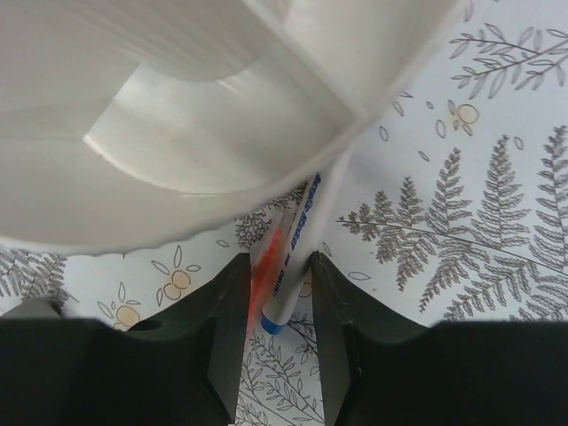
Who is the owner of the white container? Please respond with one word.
Unknown

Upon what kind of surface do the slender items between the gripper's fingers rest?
A white surface with a botanical print

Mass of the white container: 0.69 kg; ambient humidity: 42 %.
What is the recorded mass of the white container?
0.69 kg

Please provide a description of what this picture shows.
A dark two-fingered gripper is positioned around slender pen-like items on a white surface printed with leaves and flowers, with a white container in the foreground.

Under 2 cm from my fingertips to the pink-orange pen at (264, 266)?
yes

